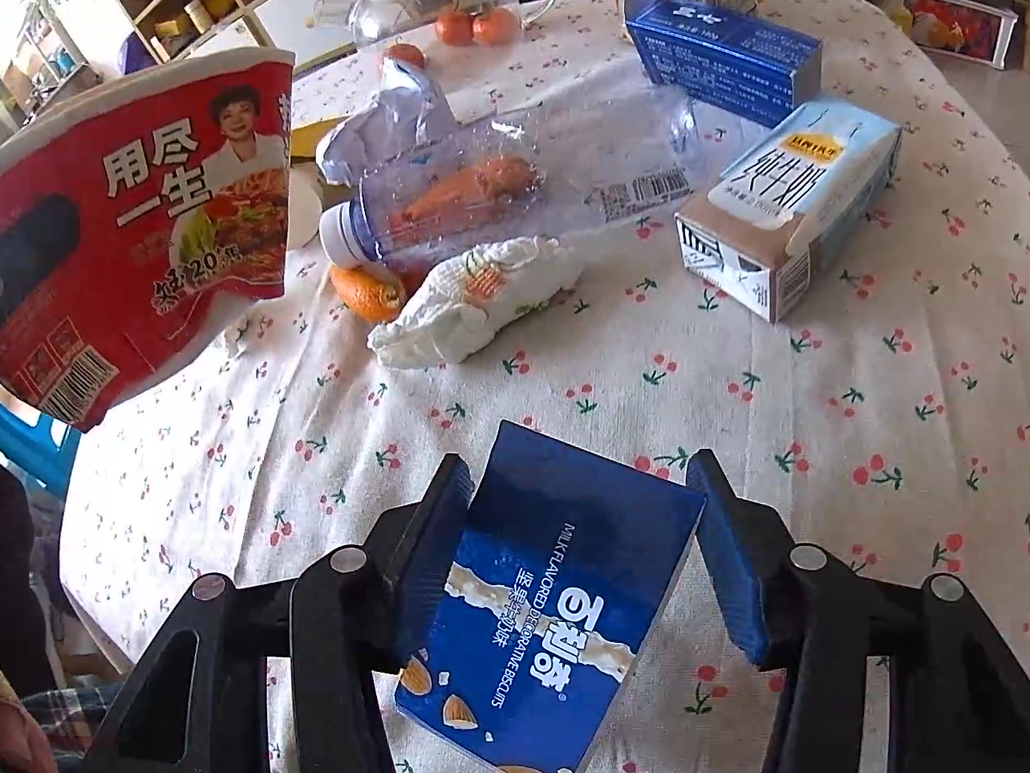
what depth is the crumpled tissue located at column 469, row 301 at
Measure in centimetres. Approximately 19.5 cm.
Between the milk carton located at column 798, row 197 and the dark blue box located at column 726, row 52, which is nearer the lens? The nearer one is the milk carton.
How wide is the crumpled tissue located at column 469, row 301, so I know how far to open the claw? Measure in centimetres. About 3.8 cm across.
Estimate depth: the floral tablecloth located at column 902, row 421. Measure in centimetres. I'd say 16.0 cm.
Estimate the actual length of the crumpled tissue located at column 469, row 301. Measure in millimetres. Roughly 93 mm at its longest.
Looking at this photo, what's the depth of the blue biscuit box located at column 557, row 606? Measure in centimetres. That's 10.0 cm.
